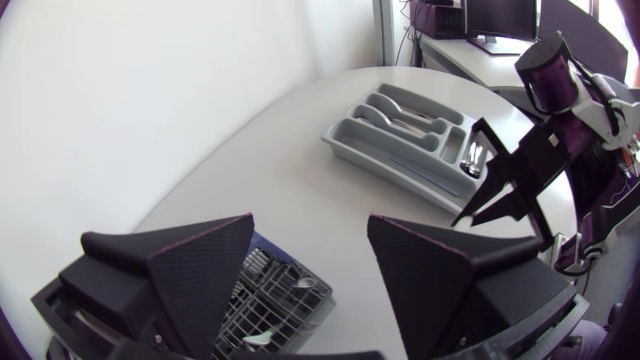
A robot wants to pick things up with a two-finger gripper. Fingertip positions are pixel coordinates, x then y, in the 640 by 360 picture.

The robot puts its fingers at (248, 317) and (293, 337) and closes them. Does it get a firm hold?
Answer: No

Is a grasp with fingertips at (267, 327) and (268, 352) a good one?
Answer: Yes

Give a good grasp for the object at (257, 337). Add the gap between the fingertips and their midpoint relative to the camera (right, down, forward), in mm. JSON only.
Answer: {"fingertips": [[241, 326], [288, 351]], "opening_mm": 60, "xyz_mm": [-50, 189, 185]}

